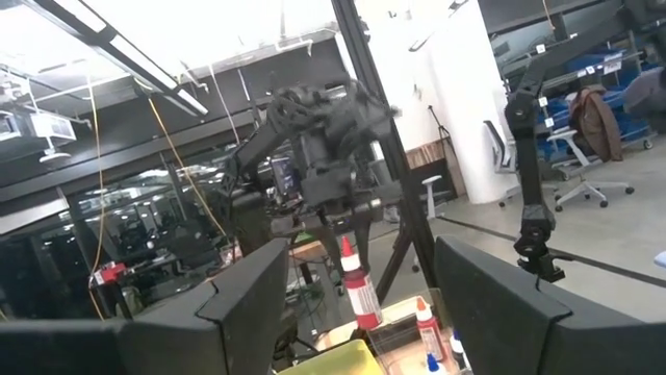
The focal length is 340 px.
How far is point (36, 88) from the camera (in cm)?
357.4
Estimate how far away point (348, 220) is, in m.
0.437
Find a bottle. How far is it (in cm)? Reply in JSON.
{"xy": [359, 295], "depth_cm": 43.7}
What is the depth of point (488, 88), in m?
4.233
